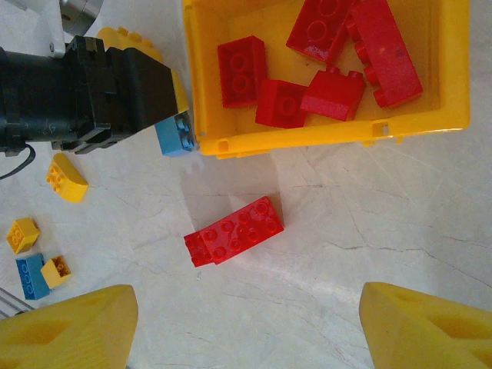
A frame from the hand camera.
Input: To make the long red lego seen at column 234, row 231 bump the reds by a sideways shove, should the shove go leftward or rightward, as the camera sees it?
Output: rightward
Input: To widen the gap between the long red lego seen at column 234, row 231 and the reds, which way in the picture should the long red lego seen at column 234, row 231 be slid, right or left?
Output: left
